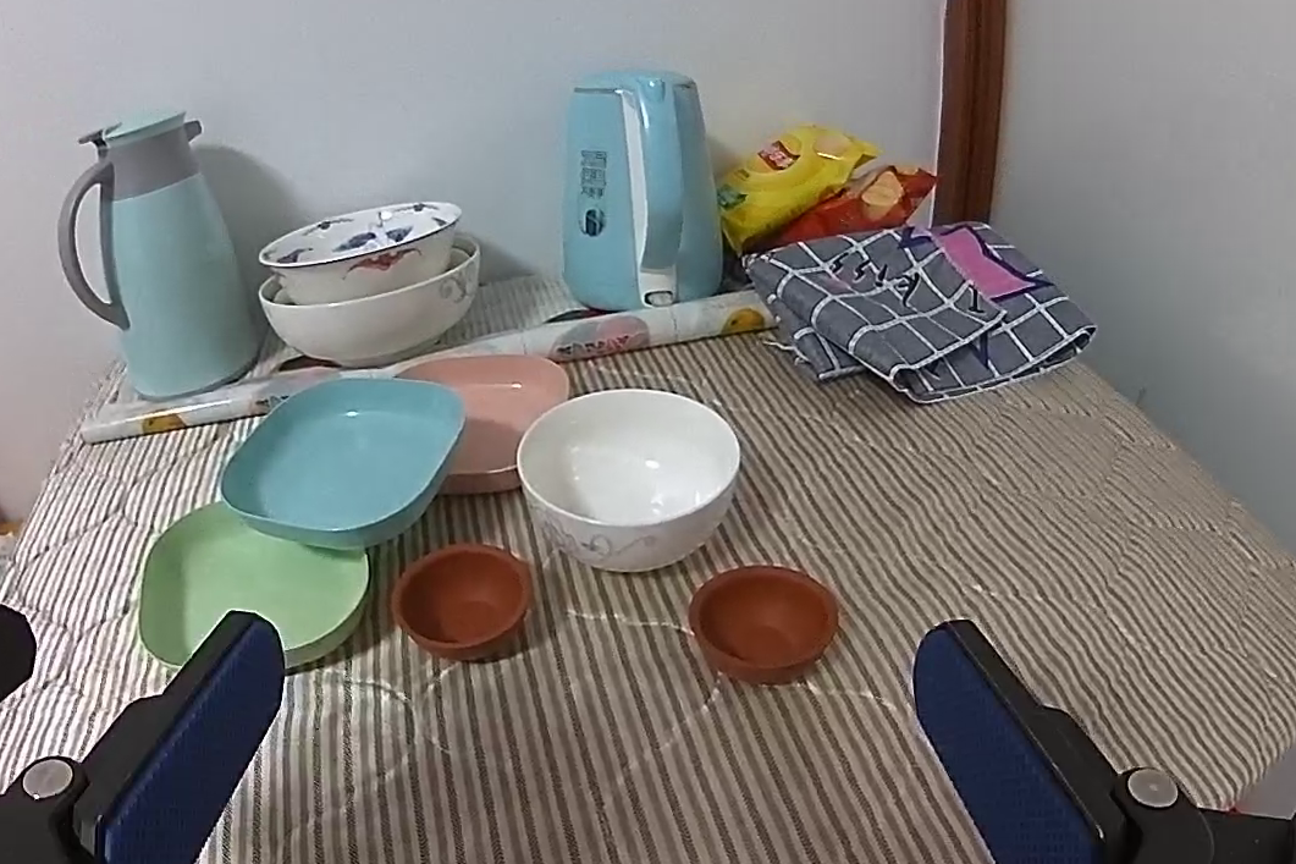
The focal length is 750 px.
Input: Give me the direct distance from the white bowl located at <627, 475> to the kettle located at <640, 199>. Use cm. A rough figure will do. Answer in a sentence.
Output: The real-world distance between the white bowl located at <627, 475> and the kettle located at <640, 199> is approximately 25 centimetres.
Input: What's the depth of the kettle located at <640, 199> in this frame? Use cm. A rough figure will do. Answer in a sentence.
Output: Measured from the camera, the kettle located at <640, 199> is 59 centimetres away.
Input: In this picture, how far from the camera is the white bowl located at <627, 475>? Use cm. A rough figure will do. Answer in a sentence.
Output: In camera coordinates, the white bowl located at <627, 475> has a depth of 45 centimetres.
